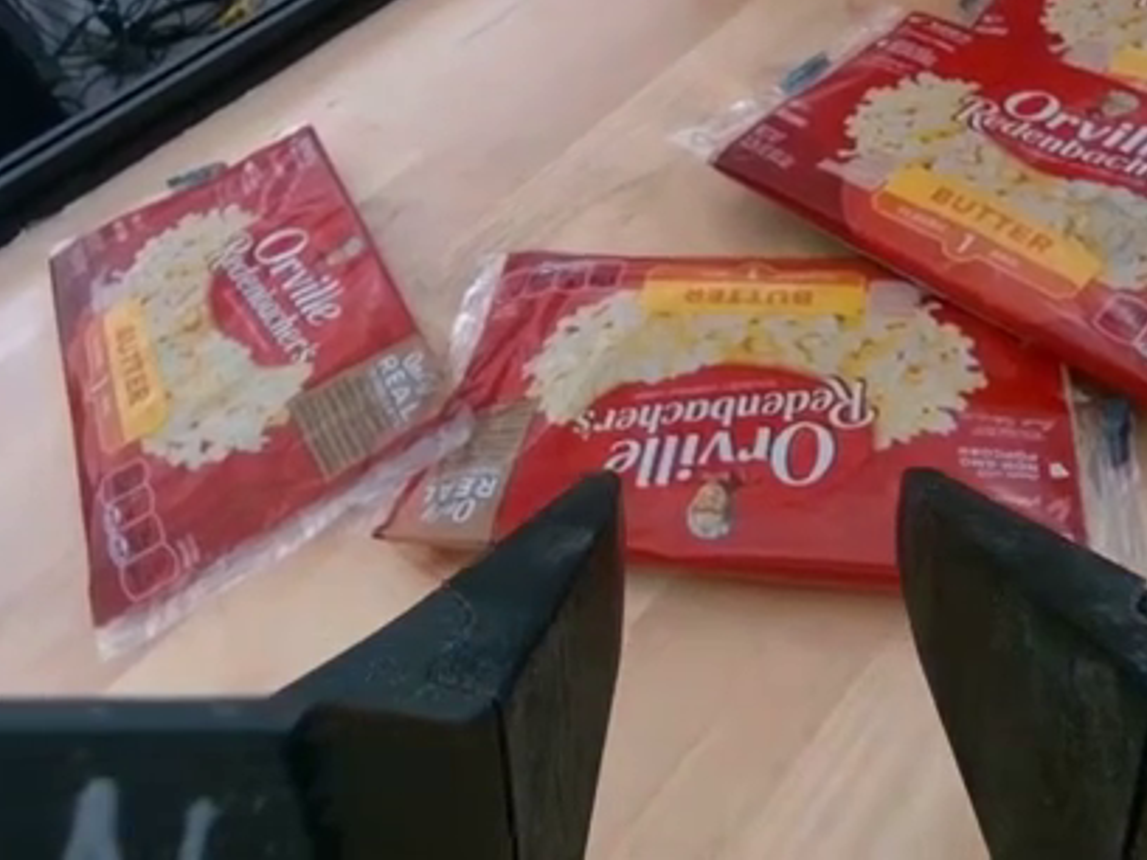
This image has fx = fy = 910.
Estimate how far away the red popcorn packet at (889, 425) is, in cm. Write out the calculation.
True span ≈ 16.9 cm
Edges: (460, 388), (1127, 446)
Apparent span = √((1127 - 460)² + (446 - 388)²) = 670 px
Depth = focal length × true span / apparent span = 910 × 16.9 / 670 = 23.0 cm
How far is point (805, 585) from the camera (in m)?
0.205
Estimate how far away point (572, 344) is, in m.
0.249
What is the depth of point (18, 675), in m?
0.222
